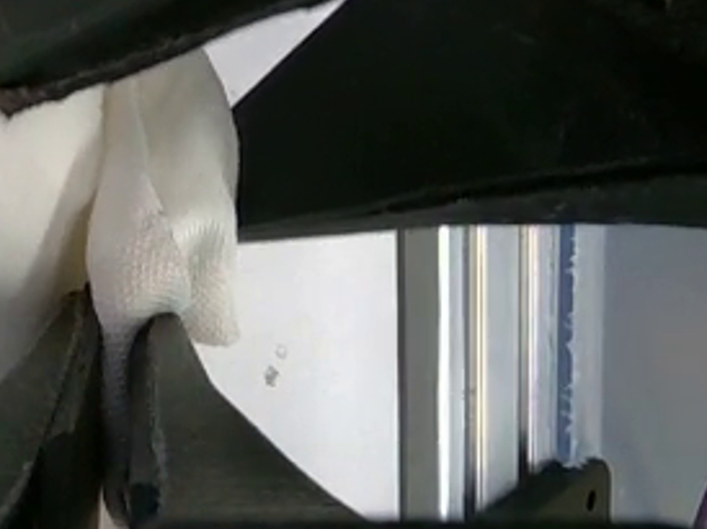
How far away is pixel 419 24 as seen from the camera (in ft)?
0.469

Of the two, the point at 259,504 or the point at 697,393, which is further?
the point at 697,393

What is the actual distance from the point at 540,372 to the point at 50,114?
188mm

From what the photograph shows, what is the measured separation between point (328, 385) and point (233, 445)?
124 mm

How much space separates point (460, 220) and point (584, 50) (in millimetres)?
26

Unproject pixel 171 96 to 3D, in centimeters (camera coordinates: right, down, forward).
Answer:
(-2.6, -2.4, 14.5)

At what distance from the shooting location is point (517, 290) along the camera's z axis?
279mm

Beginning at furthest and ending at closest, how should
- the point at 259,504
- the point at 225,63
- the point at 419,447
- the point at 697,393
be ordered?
1. the point at 697,393
2. the point at 419,447
3. the point at 225,63
4. the point at 259,504

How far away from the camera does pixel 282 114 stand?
0.149 meters

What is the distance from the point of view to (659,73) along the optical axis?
0.403 ft

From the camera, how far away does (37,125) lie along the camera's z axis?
0.138 m

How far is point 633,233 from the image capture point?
339 mm

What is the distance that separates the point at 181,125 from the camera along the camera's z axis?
0.143 meters

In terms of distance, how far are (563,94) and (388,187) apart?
24 millimetres

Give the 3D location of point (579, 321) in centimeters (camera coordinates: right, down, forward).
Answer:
(6.3, 1.6, 30.8)

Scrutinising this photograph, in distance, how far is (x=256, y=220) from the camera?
143 mm

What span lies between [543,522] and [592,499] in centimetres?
28.6

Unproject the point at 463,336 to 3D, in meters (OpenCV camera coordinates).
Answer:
(0.026, 0.017, 0.258)

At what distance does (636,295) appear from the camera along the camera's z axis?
347 mm

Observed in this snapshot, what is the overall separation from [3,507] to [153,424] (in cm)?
2.6

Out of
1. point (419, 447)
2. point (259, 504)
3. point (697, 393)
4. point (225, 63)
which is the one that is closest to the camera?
point (259, 504)

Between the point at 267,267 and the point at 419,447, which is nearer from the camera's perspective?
the point at 267,267
